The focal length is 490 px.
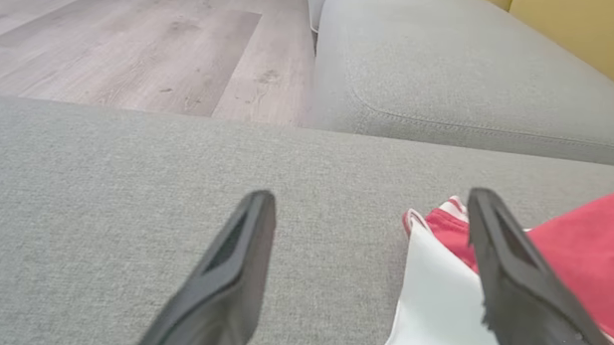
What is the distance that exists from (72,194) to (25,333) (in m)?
0.108

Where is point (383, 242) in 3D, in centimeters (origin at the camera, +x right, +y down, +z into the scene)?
(4.7, 4.2, 29.1)

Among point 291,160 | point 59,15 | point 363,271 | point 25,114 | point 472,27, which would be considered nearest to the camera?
point 363,271

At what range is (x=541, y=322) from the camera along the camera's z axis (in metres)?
0.069

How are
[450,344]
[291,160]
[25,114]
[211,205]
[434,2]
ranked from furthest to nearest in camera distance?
[434,2]
[25,114]
[291,160]
[211,205]
[450,344]

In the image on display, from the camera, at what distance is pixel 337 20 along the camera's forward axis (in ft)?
3.488

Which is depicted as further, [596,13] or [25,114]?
[596,13]

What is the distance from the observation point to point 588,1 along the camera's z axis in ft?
3.534

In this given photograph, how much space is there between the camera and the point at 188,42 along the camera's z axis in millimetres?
1805

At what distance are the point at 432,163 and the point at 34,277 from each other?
0.288 meters

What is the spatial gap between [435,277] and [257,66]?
5.015 ft

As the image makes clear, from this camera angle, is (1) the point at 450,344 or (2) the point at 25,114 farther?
(2) the point at 25,114

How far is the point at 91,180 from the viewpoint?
12.74 inches

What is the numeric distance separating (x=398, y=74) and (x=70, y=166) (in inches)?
18.50

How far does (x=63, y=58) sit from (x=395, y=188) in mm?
1438

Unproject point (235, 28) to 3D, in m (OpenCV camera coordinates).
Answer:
(-0.288, -0.593, 2.034)

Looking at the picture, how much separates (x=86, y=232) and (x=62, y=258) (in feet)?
0.073

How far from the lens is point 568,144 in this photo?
1.999 ft

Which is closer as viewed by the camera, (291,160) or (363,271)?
(363,271)

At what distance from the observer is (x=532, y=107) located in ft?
2.114

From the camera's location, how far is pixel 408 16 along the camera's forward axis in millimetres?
970

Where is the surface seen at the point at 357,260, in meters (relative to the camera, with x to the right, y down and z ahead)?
(0.029, 0.050, 0.273)

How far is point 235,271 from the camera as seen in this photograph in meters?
0.083
